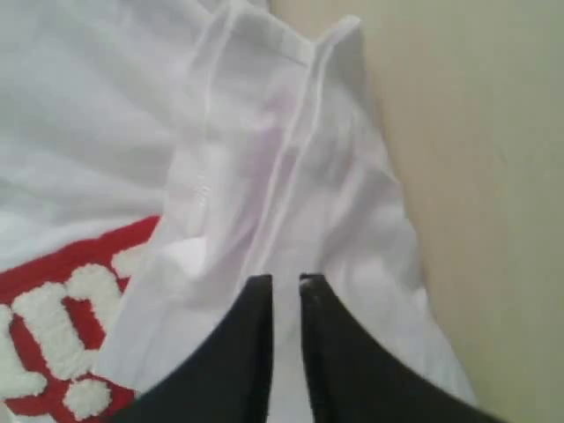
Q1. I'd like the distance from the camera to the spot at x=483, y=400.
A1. 0.228 m

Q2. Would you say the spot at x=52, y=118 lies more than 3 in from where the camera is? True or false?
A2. True

